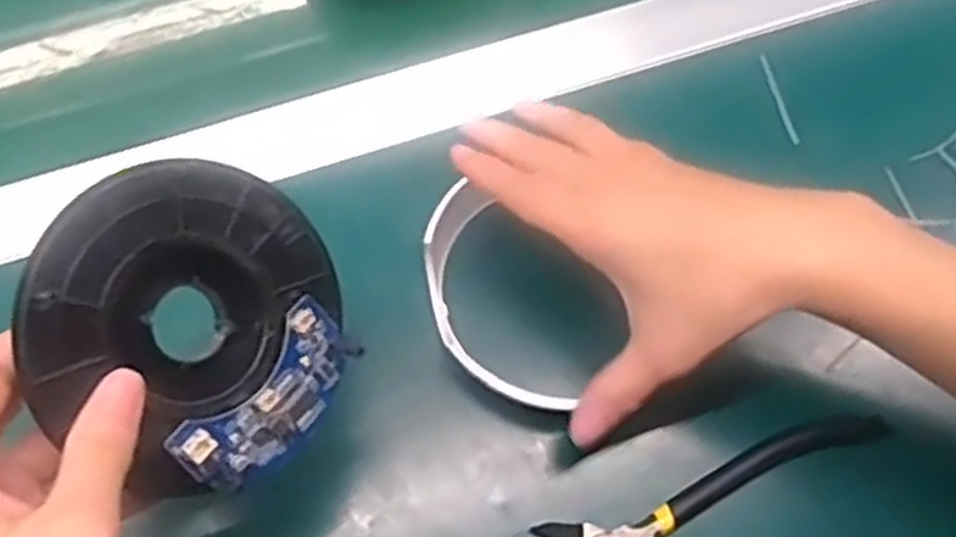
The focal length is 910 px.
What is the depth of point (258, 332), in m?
0.284
